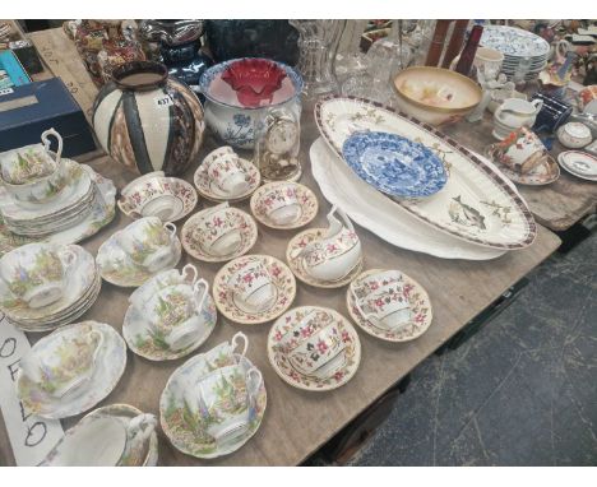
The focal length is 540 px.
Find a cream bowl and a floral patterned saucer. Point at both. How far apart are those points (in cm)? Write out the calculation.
Cream bowl: pixel (435, 94), depth ≈ 124.7 cm
Floral patterned saucer: pixel (193, 420), depth ≈ 71.3 cm
Offset in the image plane ≈ 72.8 cm
Depth offset = 124.7 - 71.3 = 53.4 cm
Total distance = √(offset in the image plane² + depth offset²) = √(72.8² + 53.4²) = 90.3 cm
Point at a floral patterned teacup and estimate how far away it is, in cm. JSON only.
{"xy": [64, 363], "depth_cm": 73.9}
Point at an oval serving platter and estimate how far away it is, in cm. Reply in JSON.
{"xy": [466, 182], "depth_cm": 106.8}
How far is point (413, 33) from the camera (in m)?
1.365
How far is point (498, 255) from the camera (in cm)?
94.1
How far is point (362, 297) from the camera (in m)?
0.859
